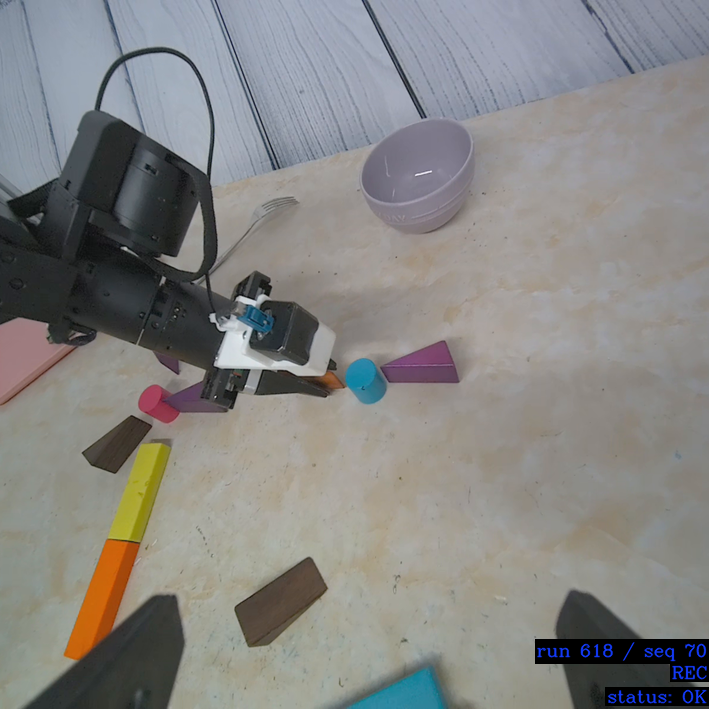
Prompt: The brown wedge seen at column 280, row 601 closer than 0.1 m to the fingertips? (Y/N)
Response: N

